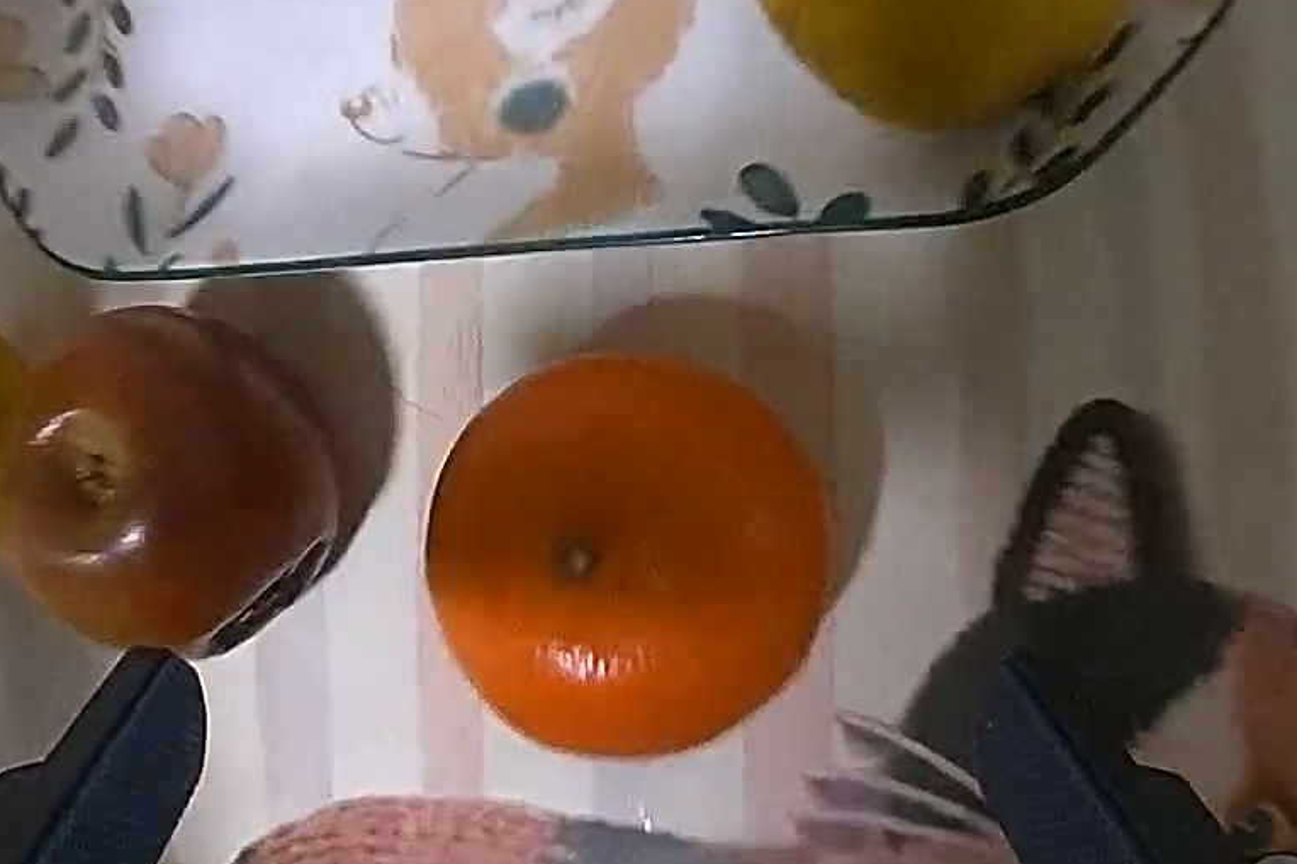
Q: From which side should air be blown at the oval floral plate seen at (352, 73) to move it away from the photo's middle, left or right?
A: Right.
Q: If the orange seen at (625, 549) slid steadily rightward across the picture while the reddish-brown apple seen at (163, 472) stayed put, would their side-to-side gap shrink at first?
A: No.
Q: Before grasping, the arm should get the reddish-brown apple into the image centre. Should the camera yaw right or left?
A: Left.
